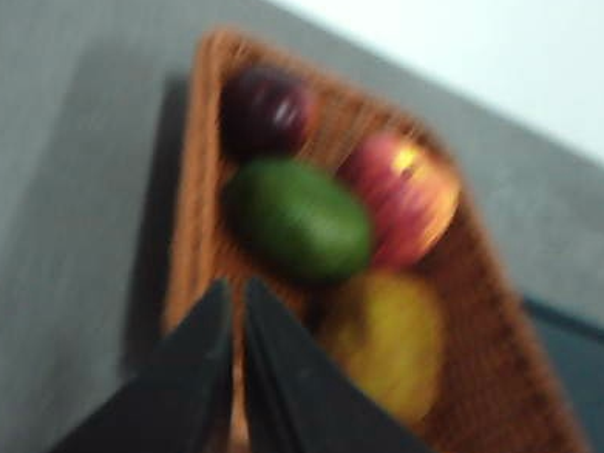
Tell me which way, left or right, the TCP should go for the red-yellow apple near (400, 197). Right
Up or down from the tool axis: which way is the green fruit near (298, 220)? Down
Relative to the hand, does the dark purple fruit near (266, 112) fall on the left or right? Right
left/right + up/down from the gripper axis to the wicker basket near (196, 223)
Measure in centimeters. 1.8 centimeters left / 6.6 centimeters down
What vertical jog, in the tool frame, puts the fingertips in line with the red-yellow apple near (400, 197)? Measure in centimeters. 9.7 centimeters down
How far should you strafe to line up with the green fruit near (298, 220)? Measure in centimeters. 2.9 centimeters right
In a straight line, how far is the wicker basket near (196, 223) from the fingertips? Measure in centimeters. Around 16.8 centimeters
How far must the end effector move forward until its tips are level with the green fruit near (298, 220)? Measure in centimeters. Around 20.4 centimeters
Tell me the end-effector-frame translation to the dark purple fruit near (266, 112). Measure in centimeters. 1.5 centimeters right / 6.3 centimeters down / 28.4 centimeters forward
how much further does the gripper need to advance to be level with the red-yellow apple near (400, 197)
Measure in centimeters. Around 24.2 centimeters
